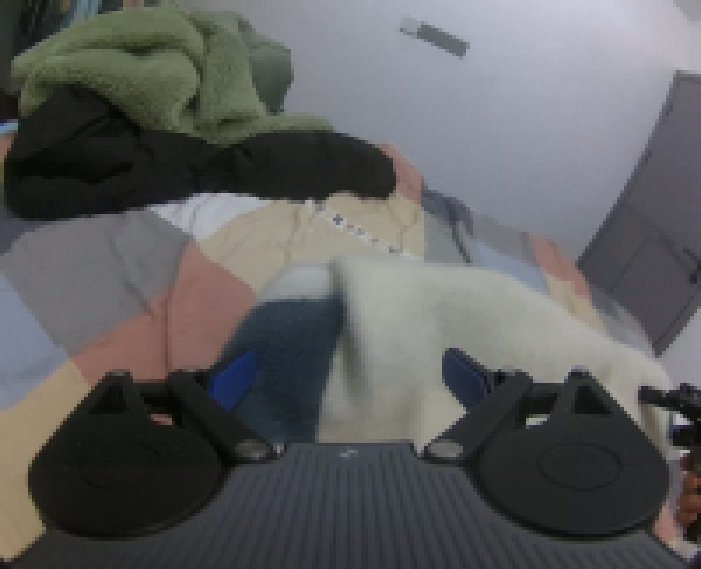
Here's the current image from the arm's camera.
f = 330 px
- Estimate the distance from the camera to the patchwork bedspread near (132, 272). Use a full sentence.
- Along the camera's viewing axis, the patchwork bedspread near (132, 272) is 23.6cm out.
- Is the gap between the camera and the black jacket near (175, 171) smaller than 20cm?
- No
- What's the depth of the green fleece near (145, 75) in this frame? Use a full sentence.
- The estimated depth of the green fleece near (145, 75) from the camera is 28.0cm.
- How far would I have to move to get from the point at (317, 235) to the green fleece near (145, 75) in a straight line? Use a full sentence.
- The Euclidean distance from the point at (317, 235) to the green fleece near (145, 75) measures 31.6cm.
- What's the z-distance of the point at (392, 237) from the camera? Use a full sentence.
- The photo places the point at (392, 237) at a depth of 50.5cm.
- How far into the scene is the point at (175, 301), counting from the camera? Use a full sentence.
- The camera's distance to the point at (175, 301) comes out to 23.4cm.
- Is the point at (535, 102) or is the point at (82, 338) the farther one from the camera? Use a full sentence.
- From the camera's viewpoint, the farther of the point at (535, 102) and the point at (82, 338) is the point at (535, 102).
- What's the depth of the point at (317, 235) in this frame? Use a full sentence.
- Relative to the camera, the point at (317, 235) sits at a depth of 41.7cm.
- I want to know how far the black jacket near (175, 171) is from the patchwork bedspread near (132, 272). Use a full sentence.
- The direct distance between the black jacket near (175, 171) and the patchwork bedspread near (132, 272) works out to 16.6cm.
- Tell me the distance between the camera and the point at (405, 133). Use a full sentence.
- The point at (405, 133) has a depth from the camera of 164.1cm.
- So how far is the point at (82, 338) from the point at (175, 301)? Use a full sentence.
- Measured point to point, the point at (82, 338) and the point at (175, 301) are 8.5cm apart.
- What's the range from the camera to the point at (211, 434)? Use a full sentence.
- Looking through the camera, the point at (211, 434) is about 6.4cm away.
